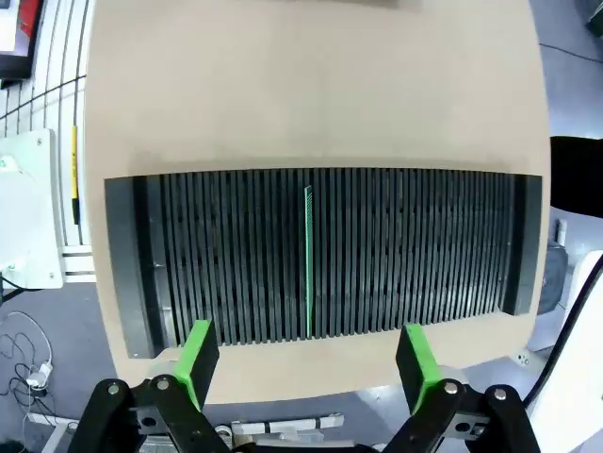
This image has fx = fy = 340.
The camera's distance to the slotted rack at (320, 256) comes out to 334 mm.
As the crow flies, the spot at (342, 278) to the slotted rack at (320, 256) is 35 mm.
The distance between the lens and the spot at (417, 287) is 359 mm.
Measured from the camera, the spot at (342, 278) is 345 mm away.
From the lens, the spot at (111, 365) is about 1255 mm away.
In camera coordinates, the spot at (209, 305) has a depth of 325 mm.
Relative to the camera, the spot at (51, 48) sits at a depth of 371 mm.
